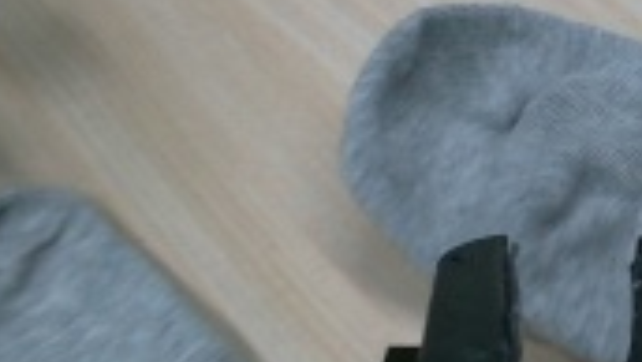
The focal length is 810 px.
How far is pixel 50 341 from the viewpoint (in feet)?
0.56

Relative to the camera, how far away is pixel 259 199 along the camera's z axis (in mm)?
188

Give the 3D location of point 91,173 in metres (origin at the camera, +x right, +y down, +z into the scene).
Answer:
(-0.051, -0.001, 0.202)

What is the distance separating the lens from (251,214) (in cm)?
18.6

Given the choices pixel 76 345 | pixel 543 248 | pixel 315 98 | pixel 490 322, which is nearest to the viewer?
pixel 490 322

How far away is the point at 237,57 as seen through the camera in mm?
212

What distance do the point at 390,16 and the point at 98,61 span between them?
0.238ft

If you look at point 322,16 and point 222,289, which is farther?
point 322,16

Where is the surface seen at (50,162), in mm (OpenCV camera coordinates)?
(-60, -4, 206)

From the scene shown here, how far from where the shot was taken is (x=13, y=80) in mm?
222

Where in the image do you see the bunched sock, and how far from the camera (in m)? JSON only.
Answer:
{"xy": [591, 173], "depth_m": 0.152}

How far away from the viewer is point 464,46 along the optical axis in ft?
0.58

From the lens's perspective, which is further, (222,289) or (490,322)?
(222,289)

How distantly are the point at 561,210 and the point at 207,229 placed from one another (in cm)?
7.9

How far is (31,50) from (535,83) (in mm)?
127

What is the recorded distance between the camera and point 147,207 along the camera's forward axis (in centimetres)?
19.3

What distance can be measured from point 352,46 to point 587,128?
0.07 meters

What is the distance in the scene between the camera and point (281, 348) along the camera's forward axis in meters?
0.17
